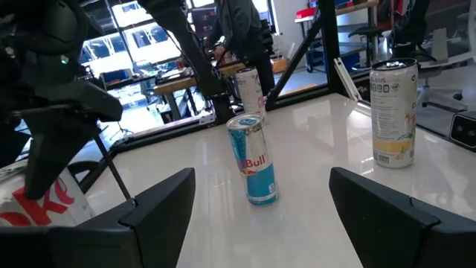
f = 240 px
Q: Coming at the red-and-white can at pixel [62, 208] from the side nearest the gripper: is that from the right or left in the image?
A: right
Q: Suppose the image is mirrored across its vertical midline. Is the red-and-white can at pixel [62, 208] then right or left of centre?
A: right
Q: In a coordinate system for this image where y increases upward, would the aluminium beverage can at pixel [245, 126] get a higher y value than the red-and-white can at pixel [62, 208]?
A: yes
